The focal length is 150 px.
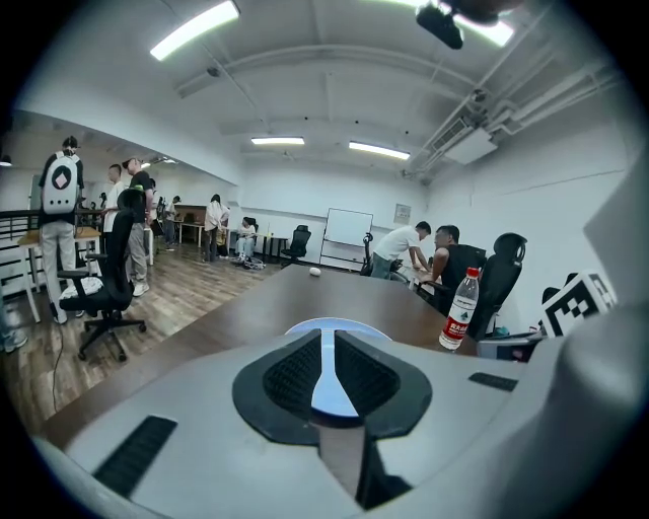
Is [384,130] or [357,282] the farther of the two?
[384,130]

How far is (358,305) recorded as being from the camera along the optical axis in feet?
1.832

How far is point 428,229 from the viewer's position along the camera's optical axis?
1874 mm

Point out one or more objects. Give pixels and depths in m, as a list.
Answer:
- plate (340,325): 0.368 m

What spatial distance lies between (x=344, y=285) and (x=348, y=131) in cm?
338.5

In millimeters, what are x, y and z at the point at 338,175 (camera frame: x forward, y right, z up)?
(3950, 256, 2226)

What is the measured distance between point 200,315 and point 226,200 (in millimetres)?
4223

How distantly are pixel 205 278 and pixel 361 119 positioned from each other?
408.9cm

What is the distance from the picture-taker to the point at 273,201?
13.665 ft

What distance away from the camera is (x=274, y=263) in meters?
3.901

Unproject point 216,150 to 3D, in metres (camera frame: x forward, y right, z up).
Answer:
(2.838, -2.806, 2.634)

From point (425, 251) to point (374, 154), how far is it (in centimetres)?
274.6

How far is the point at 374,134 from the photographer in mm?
2626

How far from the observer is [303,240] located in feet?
12.308

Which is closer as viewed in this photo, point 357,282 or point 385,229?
point 357,282

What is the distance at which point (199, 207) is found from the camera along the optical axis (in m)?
4.258

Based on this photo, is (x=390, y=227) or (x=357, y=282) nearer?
(x=357, y=282)

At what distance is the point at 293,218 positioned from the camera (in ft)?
13.820
